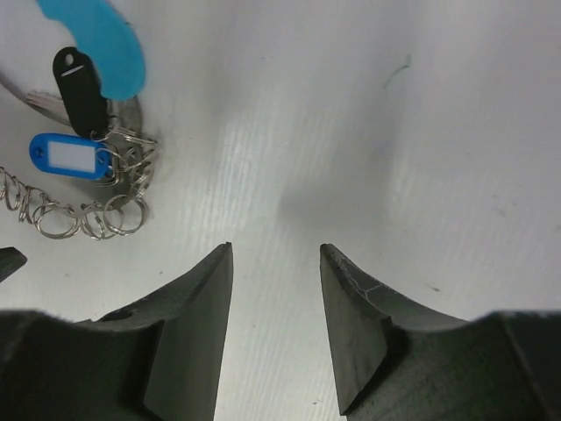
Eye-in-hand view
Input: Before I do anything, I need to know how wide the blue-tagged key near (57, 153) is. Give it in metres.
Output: 0.022 m
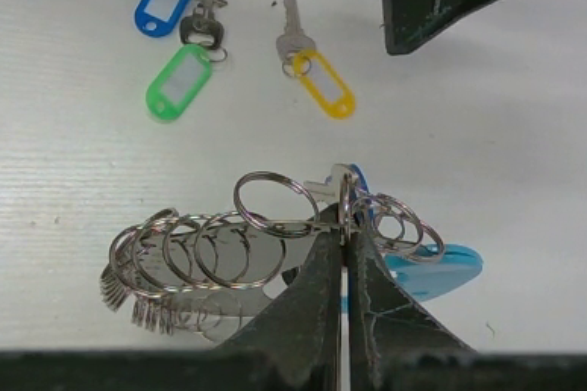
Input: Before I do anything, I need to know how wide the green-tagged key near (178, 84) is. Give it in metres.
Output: 0.020 m
